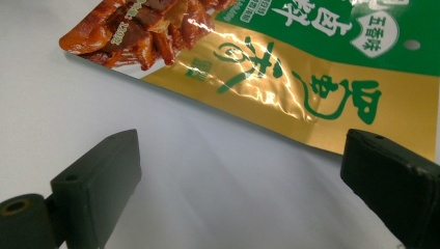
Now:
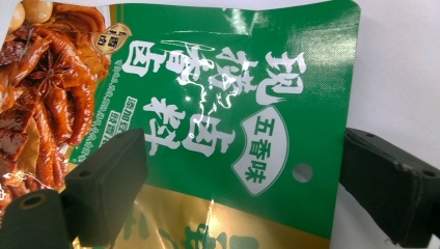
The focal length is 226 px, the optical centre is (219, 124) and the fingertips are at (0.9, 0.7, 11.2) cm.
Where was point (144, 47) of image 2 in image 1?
out of view
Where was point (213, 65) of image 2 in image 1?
out of view
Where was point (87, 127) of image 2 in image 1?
[232, 1]
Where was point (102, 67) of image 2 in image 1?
out of view
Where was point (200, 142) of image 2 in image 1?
[324, 25]
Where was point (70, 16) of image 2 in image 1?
out of view
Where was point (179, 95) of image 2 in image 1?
out of view
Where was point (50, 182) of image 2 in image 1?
[194, 31]
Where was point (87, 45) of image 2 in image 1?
out of view
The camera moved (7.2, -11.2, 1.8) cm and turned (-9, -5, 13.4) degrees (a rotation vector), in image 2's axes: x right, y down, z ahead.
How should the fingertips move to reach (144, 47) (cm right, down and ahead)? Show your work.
In image 1: out of view, so can't triangulate
Estimated depth ≈ 13.0 cm
Right of the camera = (x - centre x) * depth / focal length = (144 - 219) * 13.0 / 226 = -4.3 cm
Down from the camera = (y - centre y) * depth / focal length = (47 - 124) * 13.0 / 226 = -4.4 cm
Offset = (right, down, depth) - fingertips = (-4.3, -4.4, 13.0) - (0.9, 0.7, 11.2) = (-5.2, -5.1, 1.8) cm
If I closed now, would that point be between the fingertips? no
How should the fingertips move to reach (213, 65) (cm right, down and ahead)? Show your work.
In image 1: out of view, so can't triangulate
Estimated depth ≈ 11.8 cm
Right of the camera = (x - centre x) * depth / focal length = (213 - 219) * 11.8 / 226 = -0.3 cm
Down from the camera = (y - centre y) * depth / focal length = (65 - 124) * 11.8 / 226 = -3.1 cm
Offset = (right, down, depth) - fingertips = (-0.3, -3.1, 11.8) - (0.9, 0.7, 11.2) = (-1.2, -3.8, 0.6) cm
If I closed now, would that point be between the fingertips? no
